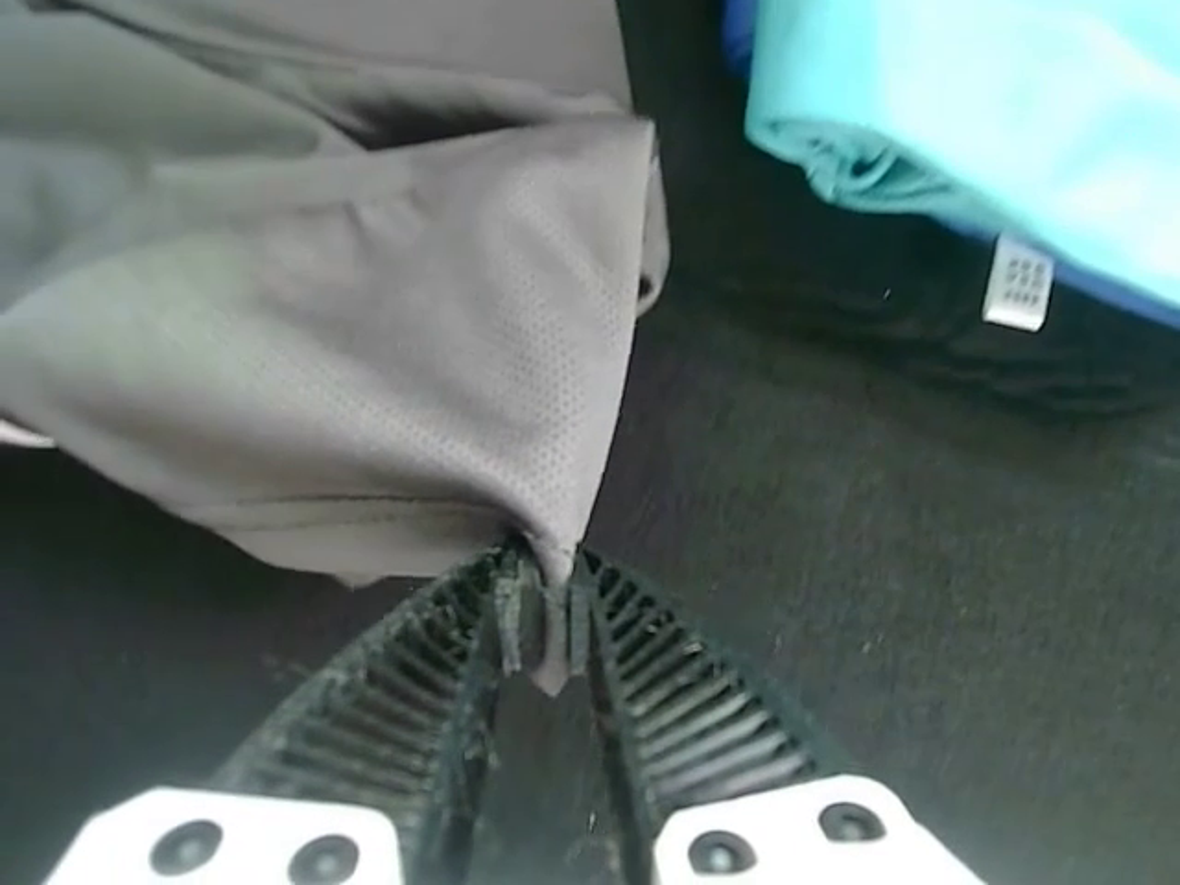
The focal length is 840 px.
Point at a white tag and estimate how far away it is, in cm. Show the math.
Pixel: (1018, 281)
Edges: (988, 278), (1049, 291)
Size in pixels = sqrt((1049 - 988)^2 + (291 - 278)^2) = 62 px
Physical size ≈ 1.4 cm
Depth = focal length * physical size / size in pixels = 840 * 1.4 / 62 = 19.0 cm
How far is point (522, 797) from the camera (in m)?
0.212
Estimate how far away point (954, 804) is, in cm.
22.2
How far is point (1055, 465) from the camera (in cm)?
21.9
